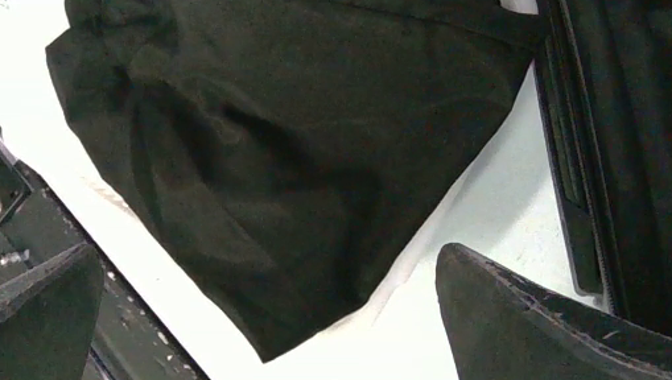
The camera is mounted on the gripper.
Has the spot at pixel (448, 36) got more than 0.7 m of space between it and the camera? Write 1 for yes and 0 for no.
0
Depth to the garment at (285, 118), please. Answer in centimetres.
35.5 cm
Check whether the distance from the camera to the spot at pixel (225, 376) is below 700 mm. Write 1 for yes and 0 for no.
1
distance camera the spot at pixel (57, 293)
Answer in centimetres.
11.2 cm
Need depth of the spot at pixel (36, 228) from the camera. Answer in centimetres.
53.1 cm
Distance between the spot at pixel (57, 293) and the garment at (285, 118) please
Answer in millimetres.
253 mm
